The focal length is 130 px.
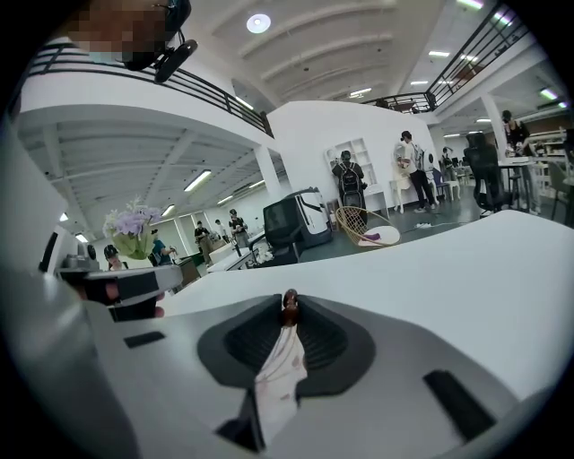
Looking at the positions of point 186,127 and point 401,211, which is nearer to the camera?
point 186,127

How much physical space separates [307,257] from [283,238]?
0.851 meters

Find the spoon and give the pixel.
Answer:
(290, 301)

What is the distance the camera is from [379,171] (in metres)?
2.851

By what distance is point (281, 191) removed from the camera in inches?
123.39

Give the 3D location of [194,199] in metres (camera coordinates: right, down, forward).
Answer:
(-4.071, -1.262, 5.088)

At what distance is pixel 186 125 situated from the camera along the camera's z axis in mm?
1277

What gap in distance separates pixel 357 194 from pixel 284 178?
427.3 cm

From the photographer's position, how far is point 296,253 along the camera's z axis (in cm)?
125.5

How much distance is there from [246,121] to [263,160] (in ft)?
3.691

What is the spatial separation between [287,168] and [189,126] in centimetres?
271.6

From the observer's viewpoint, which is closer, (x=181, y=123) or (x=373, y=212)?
(x=181, y=123)

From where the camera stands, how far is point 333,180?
3292 mm

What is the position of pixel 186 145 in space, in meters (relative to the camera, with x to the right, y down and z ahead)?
(-1.698, -1.389, 1.739)

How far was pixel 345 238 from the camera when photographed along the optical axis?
2.552 meters

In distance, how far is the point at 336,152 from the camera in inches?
119.62

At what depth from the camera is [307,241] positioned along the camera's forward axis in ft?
8.138

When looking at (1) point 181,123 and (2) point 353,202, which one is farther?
(2) point 353,202
